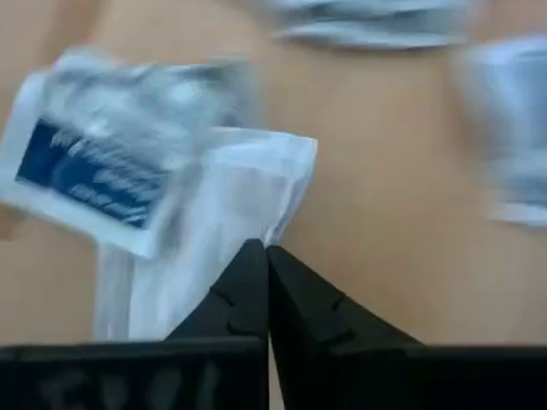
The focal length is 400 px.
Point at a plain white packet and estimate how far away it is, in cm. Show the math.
Location: (242, 205)
Endpoints: (94, 334), (296, 136)
Size in the image = √((296 − 94)² + (334 − 136)²) = 283 px
Real size ≈ 8.8 cm
Depth = focal length × real size / size in the image = 400 × 8.8 / 283 = 12.4 cm
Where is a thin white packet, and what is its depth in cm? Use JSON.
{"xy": [546, 105], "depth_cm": 15.1}
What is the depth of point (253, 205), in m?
0.124
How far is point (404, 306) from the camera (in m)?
0.146
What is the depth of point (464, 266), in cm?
15.0
